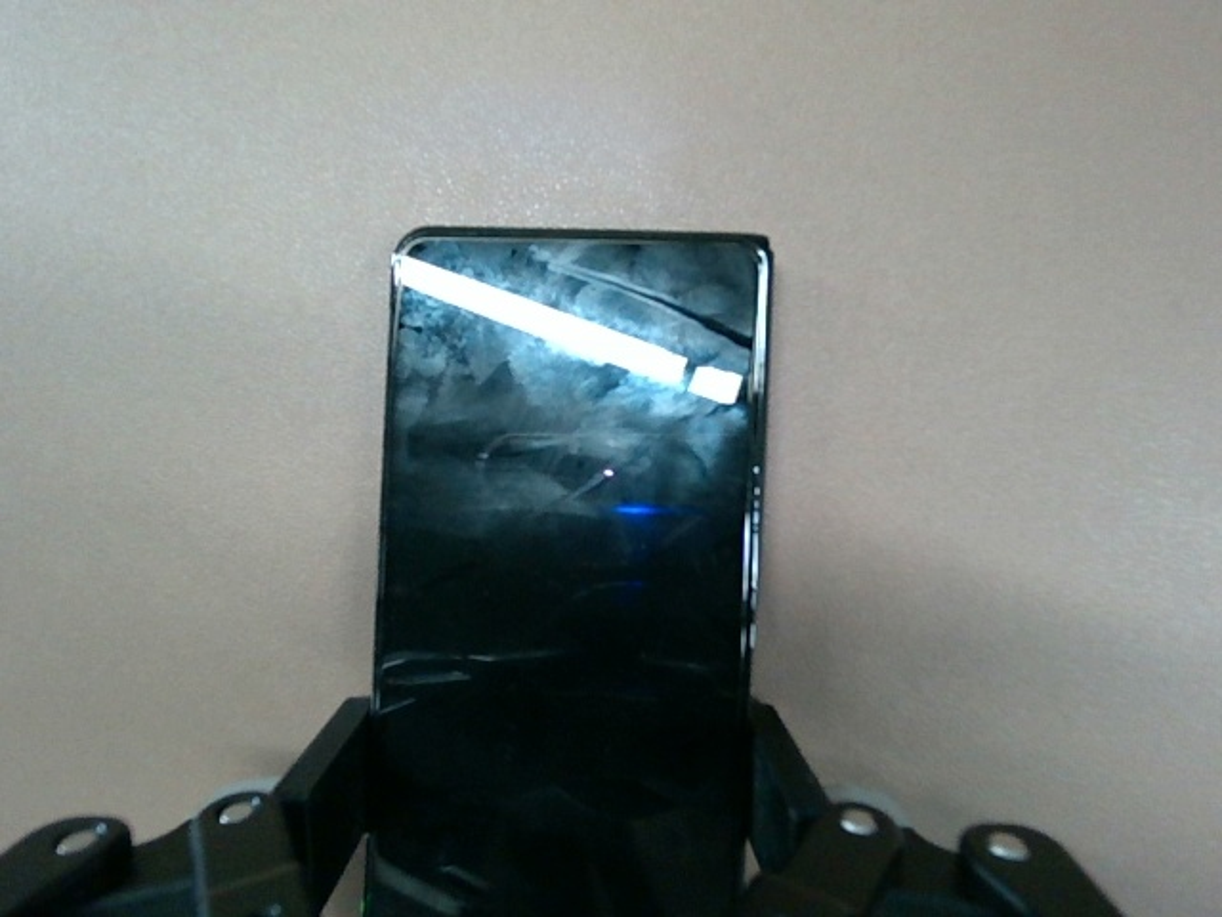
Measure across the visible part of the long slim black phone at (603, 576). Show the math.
Actual span ≈ 7.0 cm
Opposite edges: (382, 568), (754, 582)
Apparent span = √((754 - 382)² + (582 - 568)²) = 372 px
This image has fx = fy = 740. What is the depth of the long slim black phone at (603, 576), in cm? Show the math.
Depth = focal length × actual span / apparent span = 740 × 7.0 / 372 = 13.9 cm
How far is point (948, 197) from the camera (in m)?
0.146
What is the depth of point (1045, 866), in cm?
9.7
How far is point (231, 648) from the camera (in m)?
0.154
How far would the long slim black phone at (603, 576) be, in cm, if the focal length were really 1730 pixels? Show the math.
Depth = focal length × actual span / apparent span = 1730 × 7.0 / 372 = 32.6 cm
